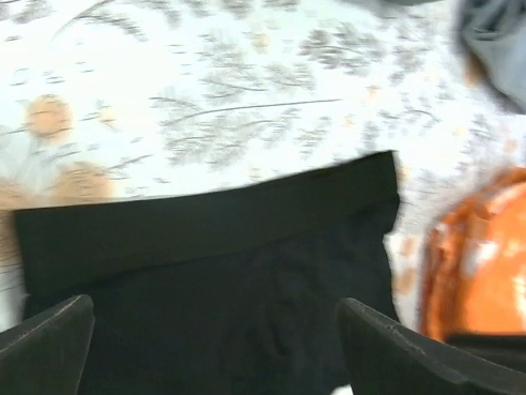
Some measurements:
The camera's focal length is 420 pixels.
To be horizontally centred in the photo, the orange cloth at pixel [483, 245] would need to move left.
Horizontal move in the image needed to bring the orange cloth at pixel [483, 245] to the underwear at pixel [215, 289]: left.
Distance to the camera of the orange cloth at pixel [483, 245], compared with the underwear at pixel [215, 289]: farther.
